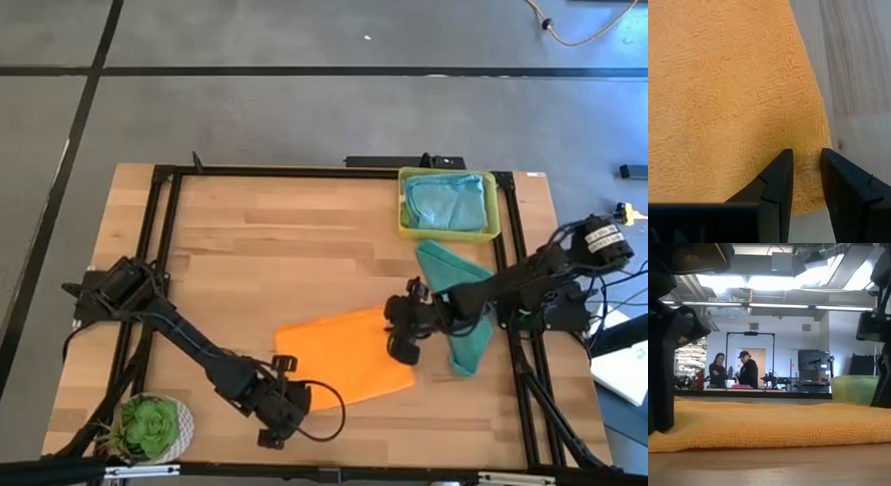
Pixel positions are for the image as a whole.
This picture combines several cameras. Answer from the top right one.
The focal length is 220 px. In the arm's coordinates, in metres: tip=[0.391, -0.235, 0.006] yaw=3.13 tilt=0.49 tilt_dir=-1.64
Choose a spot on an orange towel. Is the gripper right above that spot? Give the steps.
Orange towel: pixel (681, 102)
Going straight down, the gripper lands at: (805, 161)
Offset right in the image: about -0.063 m
Offset up in the image: about 0.030 m
Image right, in the arm's axes = (cos(yaw), sin(yaw)) = (cos(3.13), sin(3.13)) = (-1.000, 0.012)
Image up, in the arm's axes = (-sin(yaw), cos(yaw)) = (-0.012, -1.000)
Move = offset right * image right + offset up * image up = -0.063 * (-1.000, 0.012) + 0.030 * (-0.012, -1.000) = (0.063, -0.031) m
Goal = tip + move = (0.391, -0.235) + (0.063, -0.031) = (0.454, -0.266) m
Distance to move = sqrt(0.063^2 + (-0.031)^2) = 0.070 m
Lined up (within 0.02 m)? 0.070 >= 0.02, so no
